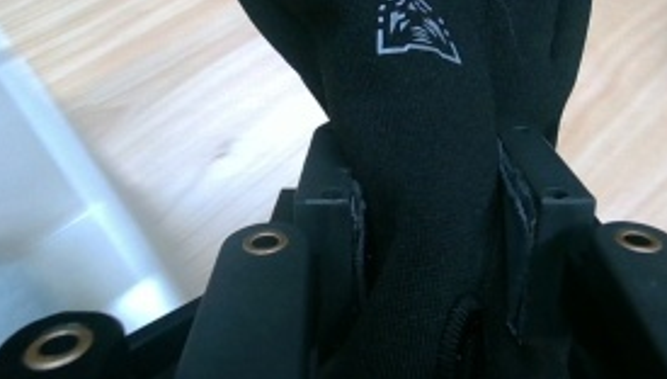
Operator: Is the spot at pixel (98, 37) in front of the black glove at (420, 35), as seen from the camera?
Robot: nope
Operator: Estimate depth: the spot at pixel (411, 365). Roughly is fine.
Robot: around 84 mm
Operator: Depth check: which is nearer the camera, the spot at pixel (503, 86) or the spot at pixel (187, 180)?
Robot: the spot at pixel (503, 86)
Operator: The spot at pixel (343, 212) vs the spot at pixel (544, 108), which is nearer the lens?
Robot: the spot at pixel (343, 212)
